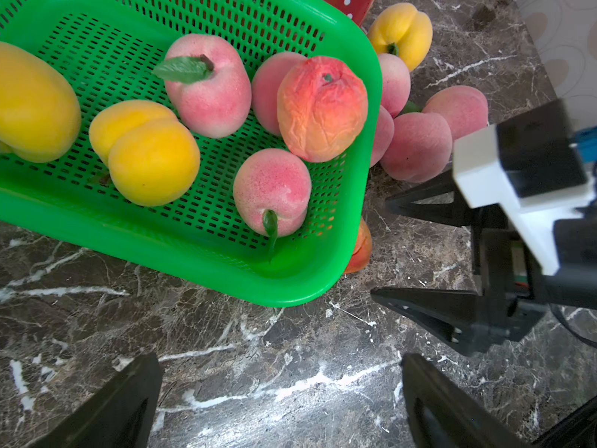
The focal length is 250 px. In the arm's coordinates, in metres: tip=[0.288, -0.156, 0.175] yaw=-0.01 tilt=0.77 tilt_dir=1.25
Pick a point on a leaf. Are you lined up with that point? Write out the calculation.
Leaf: at (186, 69)
Going straight down, the gripper lands at: (231, 320)
Offset right in the picture ≈ -0.054 m
Offset up in the picture ≈ 0.190 m
Picture right, in the arm's axes = (cos(yaw), sin(yaw)) = (cos(-0.01), sin(-0.01)) = (1.000, -0.010)
Picture up, in the arm's axes = (-sin(yaw), cos(yaw)) = (0.010, 1.000)
Move = offset right · picture right + offset up · picture up = -0.054 · (1.000, -0.010) + 0.190 · (0.010, 1.000) = (-0.052, 0.191) m
New position = tip + move = (0.288, -0.156) + (-0.052, 0.191) = (0.236, 0.035) m
Length of the move = √((-0.052)² + 0.191²) = 0.198 m
Lined up (within 0.02 m)? 0.198 ≥ 0.02, so no
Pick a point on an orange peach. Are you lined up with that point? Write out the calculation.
Orange peach: at (322, 101)
Going straight down, the gripper lands at: (231, 320)
Offset right in the picture ≈ 0.048 m
Offset up in the picture ≈ 0.155 m
Picture right, in the arm's axes = (cos(yaw), sin(yaw)) = (cos(-0.01), sin(-0.01)) = (1.000, -0.010)
Picture up, in the arm's axes = (-sin(yaw), cos(yaw)) = (0.010, 1.000)
Move = offset right · picture right + offset up · picture up = 0.048 · (1.000, -0.010) + 0.155 · (0.010, 1.000) = (0.050, 0.155) m
New position = tip + move = (0.288, -0.156) + (0.050, 0.155) = (0.338, -0.001) m
Length of the move = √(0.050² + 0.155²) = 0.163 m
Lined up (within 0.02 m)? 0.163 ≥ 0.02, so no
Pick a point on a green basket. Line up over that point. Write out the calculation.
Green basket: at (103, 41)
Going straight down, the gripper lands at: (231, 320)
Offset right in the picture ≈ -0.148 m
Offset up in the picture ≈ 0.270 m
Picture right, in the arm's axes = (cos(yaw), sin(yaw)) = (cos(-0.01), sin(-0.01)) = (1.000, -0.010)
Picture up, in the arm's axes = (-sin(yaw), cos(yaw)) = (0.010, 1.000)
Move = offset right · picture right + offset up · picture up = -0.148 · (1.000, -0.010) + 0.270 · (0.010, 1.000) = (-0.145, 0.271) m
New position = tip + move = (0.288, -0.156) + (-0.145, 0.271) = (0.143, 0.115) m
Length of the move = √((-0.145)² + 0.271²) = 0.307 m
Lined up to begin with (within 0.02 m)? 0.307 ≥ 0.02, so no
